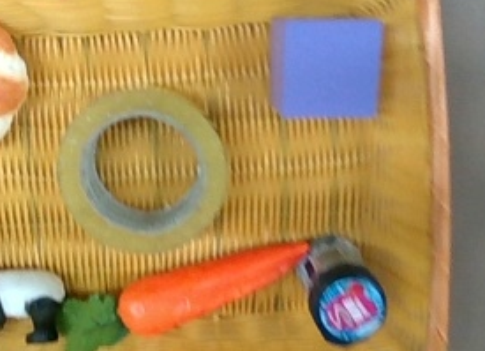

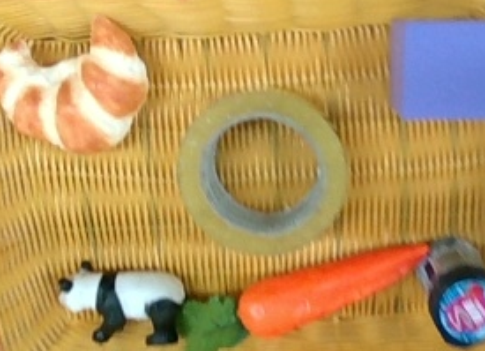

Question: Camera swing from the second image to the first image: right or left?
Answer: Right.

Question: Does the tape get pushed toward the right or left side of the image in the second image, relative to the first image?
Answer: Right.

